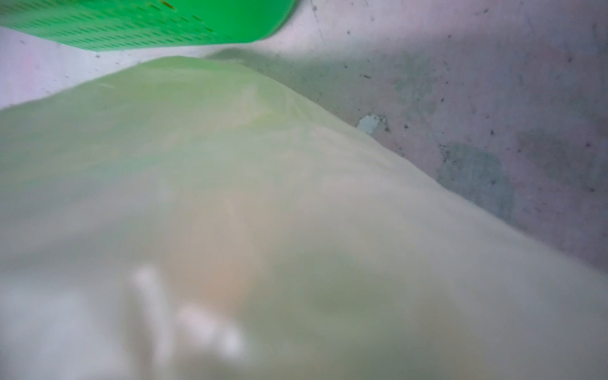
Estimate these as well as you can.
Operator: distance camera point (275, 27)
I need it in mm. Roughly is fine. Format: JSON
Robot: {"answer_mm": 124}
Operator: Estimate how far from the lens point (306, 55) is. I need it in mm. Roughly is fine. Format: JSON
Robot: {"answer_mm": 131}
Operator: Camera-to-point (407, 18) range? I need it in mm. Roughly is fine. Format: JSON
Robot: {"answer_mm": 116}
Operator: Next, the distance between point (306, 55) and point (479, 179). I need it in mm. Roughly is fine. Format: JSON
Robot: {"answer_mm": 118}
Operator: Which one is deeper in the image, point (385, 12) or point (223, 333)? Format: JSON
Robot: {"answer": "point (385, 12)"}
